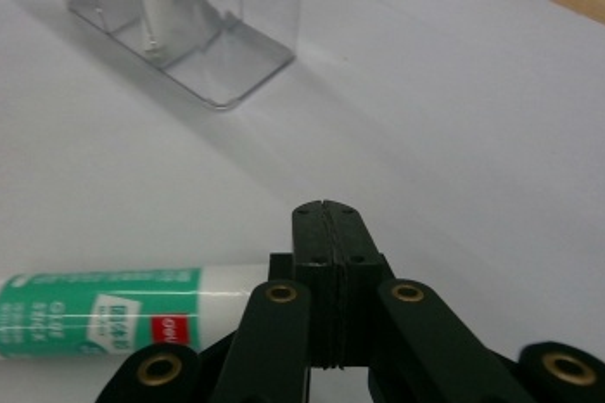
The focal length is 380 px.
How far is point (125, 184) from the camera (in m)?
0.15
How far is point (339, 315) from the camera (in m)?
0.08
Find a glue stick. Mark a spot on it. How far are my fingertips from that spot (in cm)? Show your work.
Where the fingertips would meet: at (319, 229), depth ≈ 11.2 cm
Glue stick: at (87, 313), depth ≈ 11.1 cm
Ahead = object depth − fingertip depth = 11.1 − 11.2 = -0.1 cm
Right of the fingertips ≈ -6.9 cm
Down from the fingertips ≈ 2.5 cm
Total distance = √(ahead² + right² + down²) = √((-0.1)² + (-6.9)² + 2.5²) = 7.3 cm
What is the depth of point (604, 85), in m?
0.20
